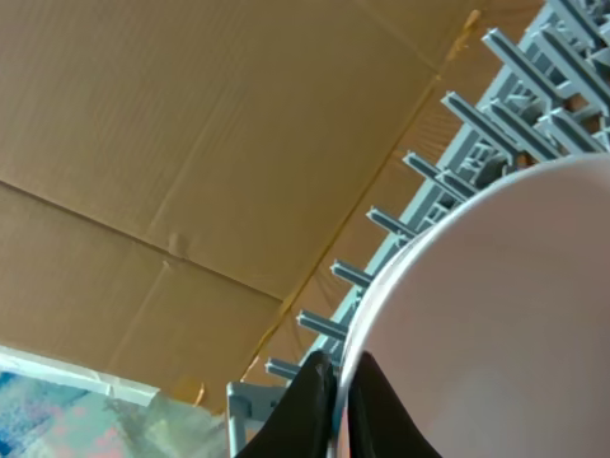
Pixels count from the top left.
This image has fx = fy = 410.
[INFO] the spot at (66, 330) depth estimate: 55 centimetres
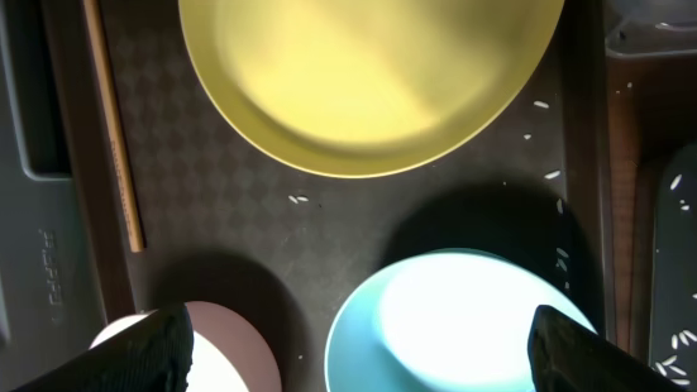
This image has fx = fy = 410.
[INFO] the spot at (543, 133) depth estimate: 19 centimetres
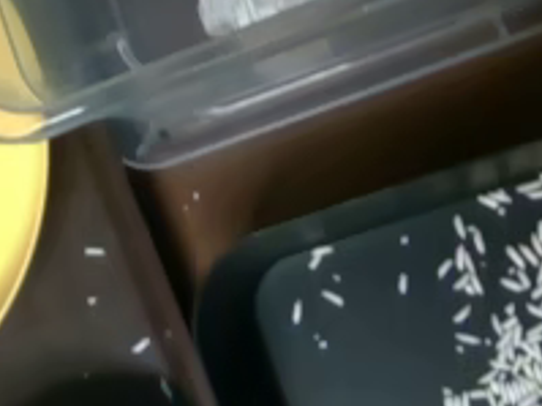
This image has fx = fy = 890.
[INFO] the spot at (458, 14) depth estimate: 26 centimetres
